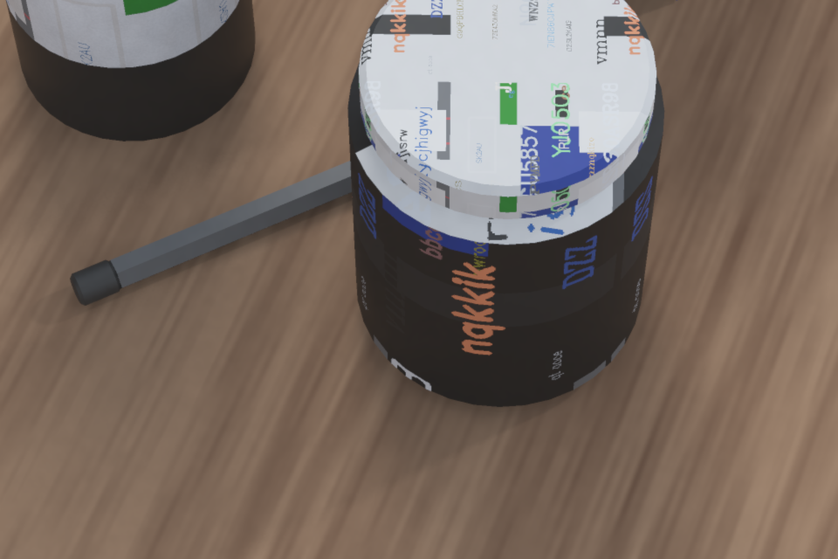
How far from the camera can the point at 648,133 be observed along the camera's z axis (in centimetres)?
72.3

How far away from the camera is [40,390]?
2.618 feet

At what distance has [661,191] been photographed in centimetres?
83.3

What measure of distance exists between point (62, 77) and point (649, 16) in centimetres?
19.1

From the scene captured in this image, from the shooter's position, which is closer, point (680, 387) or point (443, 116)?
point (443, 116)

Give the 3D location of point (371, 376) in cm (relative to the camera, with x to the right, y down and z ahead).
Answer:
(-1.4, 2.9, 80.0)

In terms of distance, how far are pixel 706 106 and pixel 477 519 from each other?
16.2 cm

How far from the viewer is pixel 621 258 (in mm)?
743

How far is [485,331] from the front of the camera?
75.0 centimetres

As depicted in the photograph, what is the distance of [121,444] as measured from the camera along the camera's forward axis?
789 millimetres

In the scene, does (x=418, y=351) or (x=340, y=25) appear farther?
(x=340, y=25)

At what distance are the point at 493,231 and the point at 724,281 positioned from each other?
131 mm

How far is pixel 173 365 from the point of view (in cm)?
80.2

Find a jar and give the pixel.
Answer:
(503, 190)

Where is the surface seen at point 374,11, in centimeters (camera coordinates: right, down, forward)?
(-1.4, -8.7, 86.9)

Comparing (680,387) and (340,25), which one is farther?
(340,25)

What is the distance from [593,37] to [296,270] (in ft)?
0.475

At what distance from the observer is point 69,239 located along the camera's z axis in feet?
2.707
